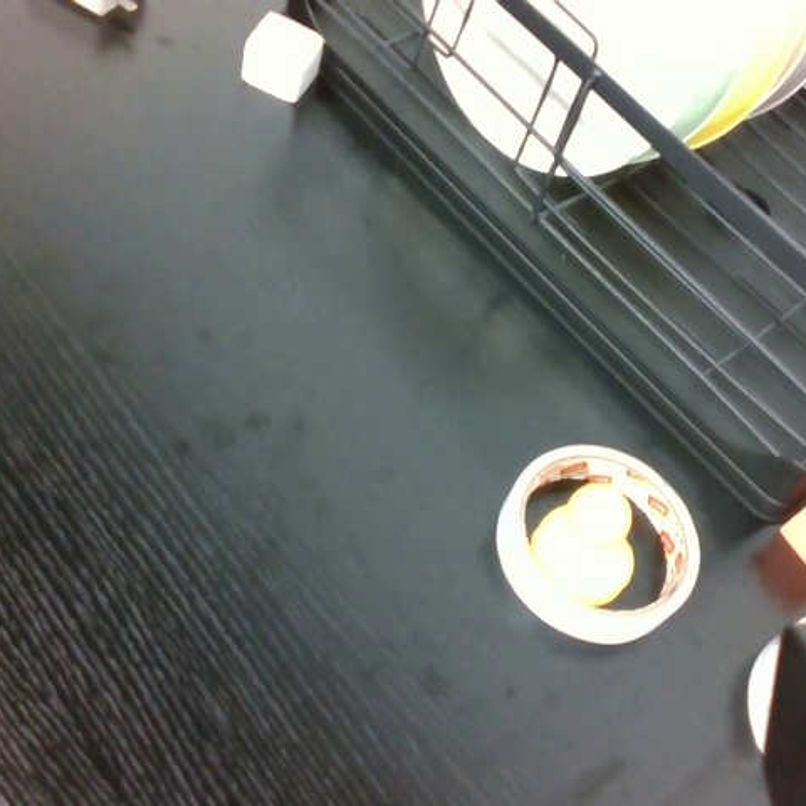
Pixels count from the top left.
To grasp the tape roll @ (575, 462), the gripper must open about 9 cm.
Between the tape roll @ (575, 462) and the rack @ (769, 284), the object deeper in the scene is the rack.
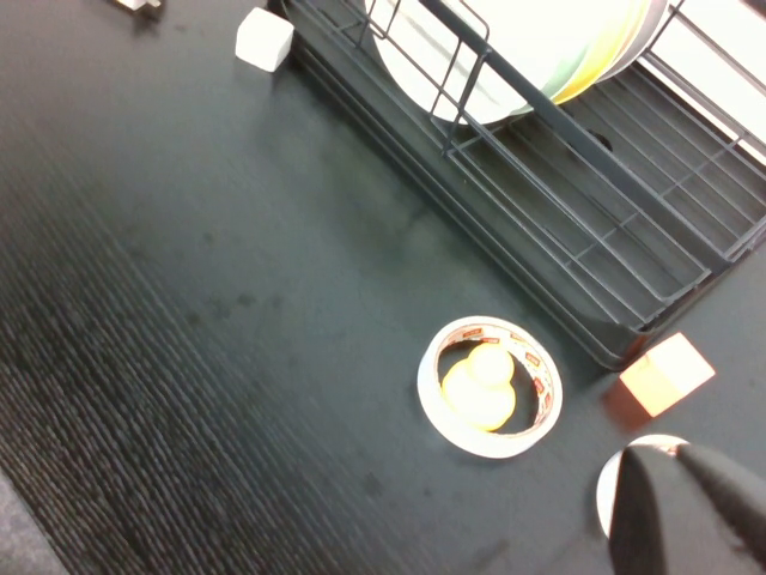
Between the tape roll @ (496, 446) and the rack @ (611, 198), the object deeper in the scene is the rack.
